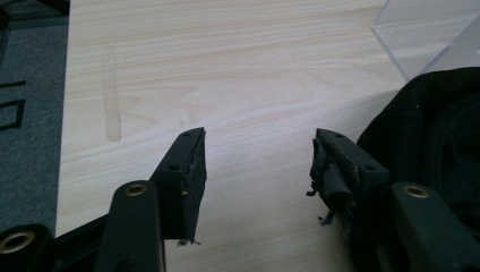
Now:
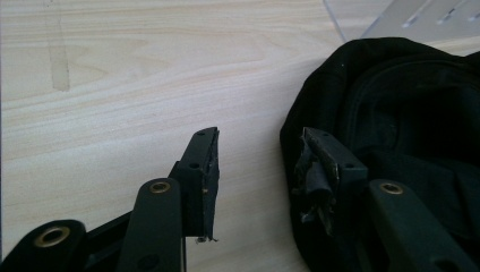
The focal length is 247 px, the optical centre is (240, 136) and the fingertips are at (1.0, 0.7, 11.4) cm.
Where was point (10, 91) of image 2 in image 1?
[69, 143]
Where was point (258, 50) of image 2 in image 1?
[308, 89]
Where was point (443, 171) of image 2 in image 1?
out of view
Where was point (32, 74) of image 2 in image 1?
[88, 126]
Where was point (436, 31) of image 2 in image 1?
out of view
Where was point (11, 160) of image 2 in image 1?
[66, 214]
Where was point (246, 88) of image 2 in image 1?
[297, 132]
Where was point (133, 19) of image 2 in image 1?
[180, 67]
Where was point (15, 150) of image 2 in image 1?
[69, 203]
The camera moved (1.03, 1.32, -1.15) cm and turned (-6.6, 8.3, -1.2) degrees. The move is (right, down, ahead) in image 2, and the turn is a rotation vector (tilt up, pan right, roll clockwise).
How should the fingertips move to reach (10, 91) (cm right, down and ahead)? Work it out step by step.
Match in image 1: (69, 143)
Lens distortion: small, but the shift is too small to rely on once the turn is undone
Depth by eye ≈ 15.0 cm
Right of the camera = (x − centre x) × depth / focal length = (10 − 240) × 15.0 / 247 = -14.0 cm
Down from the camera = (y − centre y) × depth / focal length = (91 − 136) × 15.0 / 247 = -2.7 cm
From the fingertips = (right, down, depth) − fingertips = (-14.0, -2.7, 15.0) − (1.0, 0.7, 11.4) = (-15.0, -3.4, 3.6) cm
Is that point where the fingertips would close? no
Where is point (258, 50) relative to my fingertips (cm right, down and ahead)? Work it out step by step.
Match in image 1: (308, 89)
Lens distortion: small
Corrected for the turn = (308, 89) rotated by (6.6, -8.3, 1.2) degrees = (273, 62)
Shift in x = 273 − 258 = 15 px
Pixels from centre = 273 − 240 = 33 px
Depth = (focal length × move right − pixels from centre × move ahead) / shift = (247 × 1.03 − 33 × (-1.15)) / 15 = (254.41 − (-37.95)) / 15 = 292.36 / 15 = 19.5 cm
Right of the camera = (x − centre x) × depth / focal length = (258 − 240) × 19.5 / 247 = 1.4 cm
Down from the camera = (y − centre y) × depth / focal length = (50 − 136) × 19.5 / 247 = -6.8 cm
From the fingertips = (right, down, depth) − fingertips = (1.4, -6.8, 19.5) − (1.0, 0.7, 11.4) = (0.4, -7.5, 8.1) cm
Is that point where the fingertips would close? no
